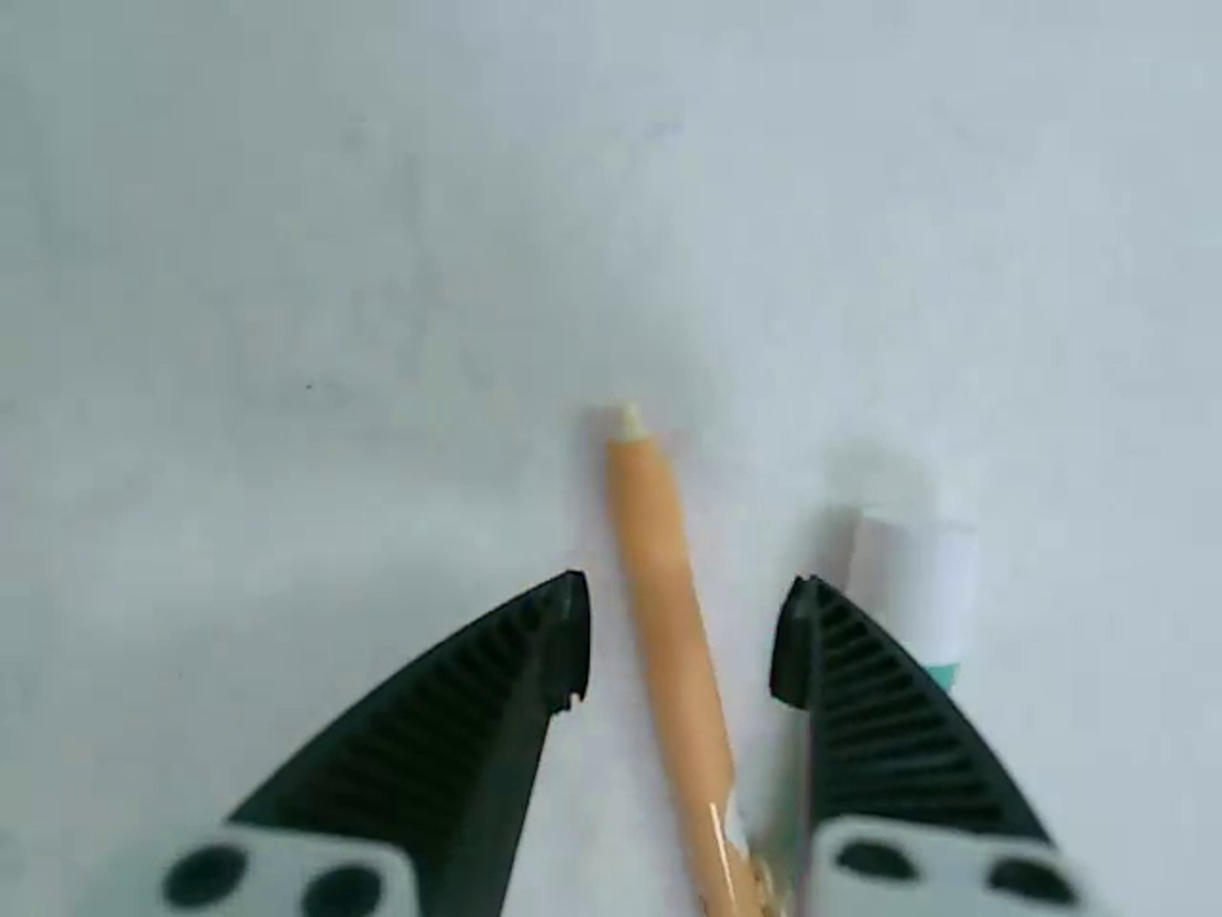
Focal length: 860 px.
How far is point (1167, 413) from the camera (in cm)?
17.2
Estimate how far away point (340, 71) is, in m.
0.137
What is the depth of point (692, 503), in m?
0.159
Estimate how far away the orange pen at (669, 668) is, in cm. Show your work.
True size ≈ 1.3 cm
Endpoints: (643, 675), (711, 658)
Apparent size = √((711 − 643)² + (675 − 658)²) = 70 px
Distance = focal length × true size / apparent size = 860 × 1.3 / 70 = 16.0 cm
